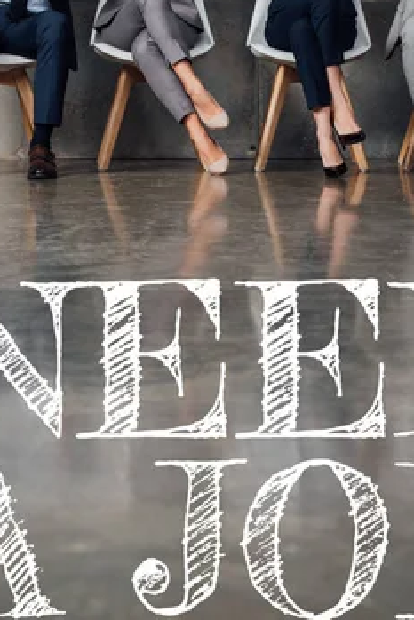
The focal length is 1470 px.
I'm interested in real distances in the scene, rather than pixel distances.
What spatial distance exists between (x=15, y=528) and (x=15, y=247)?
70.2 inches

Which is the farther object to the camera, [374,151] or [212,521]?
[374,151]

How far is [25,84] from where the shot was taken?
17.9 feet

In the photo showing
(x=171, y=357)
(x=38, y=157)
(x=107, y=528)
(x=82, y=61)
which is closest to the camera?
(x=107, y=528)

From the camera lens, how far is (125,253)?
3139 mm

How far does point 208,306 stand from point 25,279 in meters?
0.43

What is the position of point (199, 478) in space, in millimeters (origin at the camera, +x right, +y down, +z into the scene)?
(-8, 188, 1648)

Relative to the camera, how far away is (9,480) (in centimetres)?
164

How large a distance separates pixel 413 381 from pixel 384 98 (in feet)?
14.1

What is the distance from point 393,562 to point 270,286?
1.35 meters

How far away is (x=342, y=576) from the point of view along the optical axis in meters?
1.41

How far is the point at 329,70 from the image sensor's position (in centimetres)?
522

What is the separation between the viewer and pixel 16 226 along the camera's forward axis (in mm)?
3649

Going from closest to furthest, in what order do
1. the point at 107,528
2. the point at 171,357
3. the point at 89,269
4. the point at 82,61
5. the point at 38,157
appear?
the point at 107,528
the point at 171,357
the point at 89,269
the point at 38,157
the point at 82,61

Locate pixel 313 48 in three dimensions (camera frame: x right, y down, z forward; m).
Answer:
(0.38, -0.93, 5.19)

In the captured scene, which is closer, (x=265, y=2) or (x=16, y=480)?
(x=16, y=480)

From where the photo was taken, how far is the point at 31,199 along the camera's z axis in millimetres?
4383

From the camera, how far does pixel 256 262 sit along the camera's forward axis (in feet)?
9.85

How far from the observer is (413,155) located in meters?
5.64

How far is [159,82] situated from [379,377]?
3400mm

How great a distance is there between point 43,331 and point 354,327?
505 mm

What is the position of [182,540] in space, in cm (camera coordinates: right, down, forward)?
(-2, 23, 147)

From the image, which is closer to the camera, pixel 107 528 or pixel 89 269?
pixel 107 528
